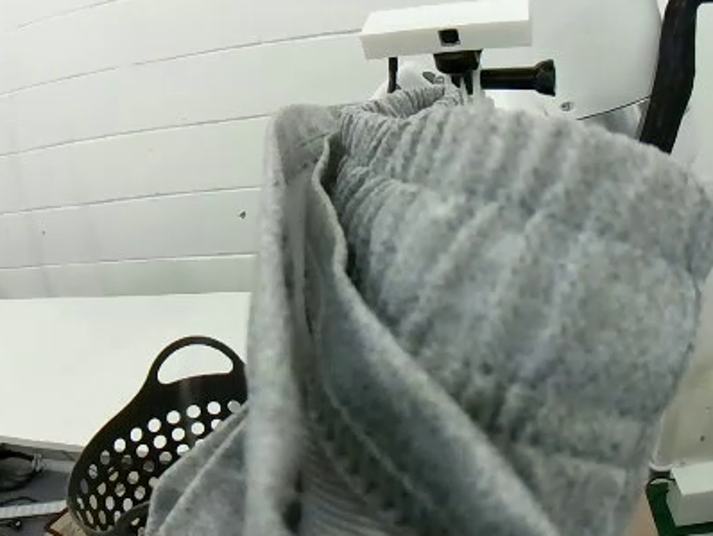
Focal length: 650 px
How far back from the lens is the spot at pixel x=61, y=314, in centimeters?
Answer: 141.3
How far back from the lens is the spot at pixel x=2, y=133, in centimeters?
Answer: 177.4
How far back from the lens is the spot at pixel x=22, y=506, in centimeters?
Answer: 182.5
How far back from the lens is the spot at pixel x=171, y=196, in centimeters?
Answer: 177.0
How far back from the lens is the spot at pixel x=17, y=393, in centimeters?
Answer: 108.2
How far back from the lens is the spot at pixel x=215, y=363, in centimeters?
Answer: 112.4
